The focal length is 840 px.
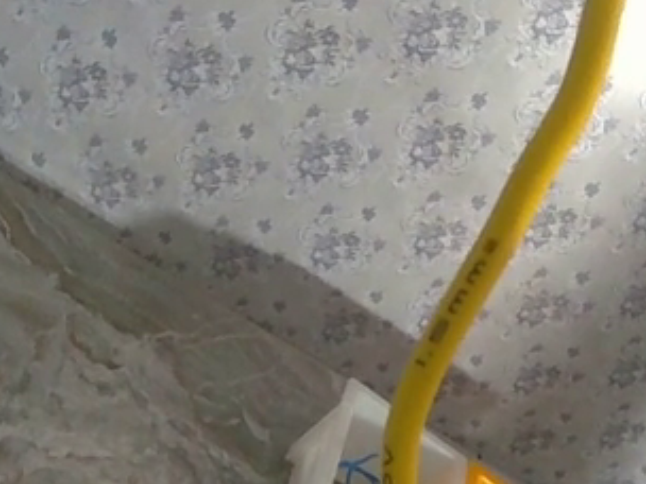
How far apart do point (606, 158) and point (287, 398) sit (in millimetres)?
320

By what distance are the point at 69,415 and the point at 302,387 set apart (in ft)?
0.707

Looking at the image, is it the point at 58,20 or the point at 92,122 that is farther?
the point at 92,122

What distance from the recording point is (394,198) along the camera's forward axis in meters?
0.660

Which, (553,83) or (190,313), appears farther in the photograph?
(190,313)

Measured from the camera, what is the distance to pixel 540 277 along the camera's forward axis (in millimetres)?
689

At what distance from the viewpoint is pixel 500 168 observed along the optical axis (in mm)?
633

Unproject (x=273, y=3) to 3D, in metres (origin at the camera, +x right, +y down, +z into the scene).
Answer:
(-0.033, -0.162, 0.580)

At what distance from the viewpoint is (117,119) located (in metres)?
0.650

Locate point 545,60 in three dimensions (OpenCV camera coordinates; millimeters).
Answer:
(154, -125, 579)

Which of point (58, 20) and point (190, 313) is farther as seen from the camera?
point (190, 313)

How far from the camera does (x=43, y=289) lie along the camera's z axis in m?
0.619

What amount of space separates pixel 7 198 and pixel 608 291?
19.27 inches

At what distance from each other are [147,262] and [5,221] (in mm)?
117

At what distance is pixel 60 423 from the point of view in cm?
55.6

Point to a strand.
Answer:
(525, 194)

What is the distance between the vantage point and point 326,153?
2.117 feet

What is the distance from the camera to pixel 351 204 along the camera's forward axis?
669mm
